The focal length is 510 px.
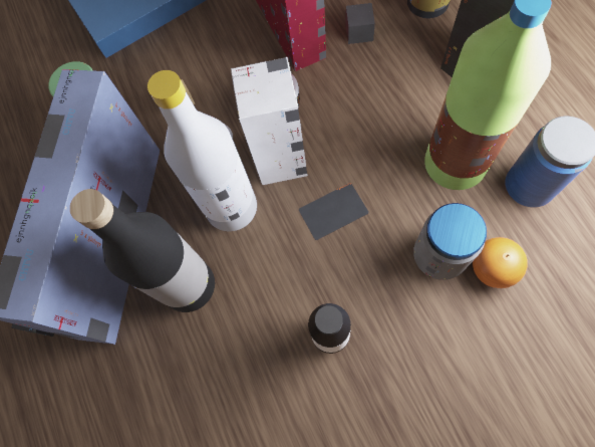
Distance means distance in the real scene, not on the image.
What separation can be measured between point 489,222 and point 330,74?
32.8 centimetres

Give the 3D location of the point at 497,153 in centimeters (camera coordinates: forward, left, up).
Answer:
(63.7, -24.8, 8.7)

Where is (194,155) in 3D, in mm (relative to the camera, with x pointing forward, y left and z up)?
(532, 107, 71)

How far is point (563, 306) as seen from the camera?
2.161 feet

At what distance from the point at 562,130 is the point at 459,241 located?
17.7 cm

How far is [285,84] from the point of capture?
58.4 cm

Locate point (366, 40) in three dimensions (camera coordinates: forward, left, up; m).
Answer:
(0.814, -0.110, 0.290)

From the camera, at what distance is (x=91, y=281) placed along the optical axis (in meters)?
0.609

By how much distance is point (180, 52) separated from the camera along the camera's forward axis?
0.839 m

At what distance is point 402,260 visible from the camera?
695mm

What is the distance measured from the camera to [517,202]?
70.3cm

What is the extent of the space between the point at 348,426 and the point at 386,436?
47mm

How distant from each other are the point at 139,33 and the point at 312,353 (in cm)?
58.6

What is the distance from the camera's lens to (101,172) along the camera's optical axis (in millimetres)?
610

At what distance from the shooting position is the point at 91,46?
85.7cm

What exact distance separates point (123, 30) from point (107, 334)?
482mm

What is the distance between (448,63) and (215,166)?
420 millimetres

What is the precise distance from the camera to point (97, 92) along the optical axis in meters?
0.586
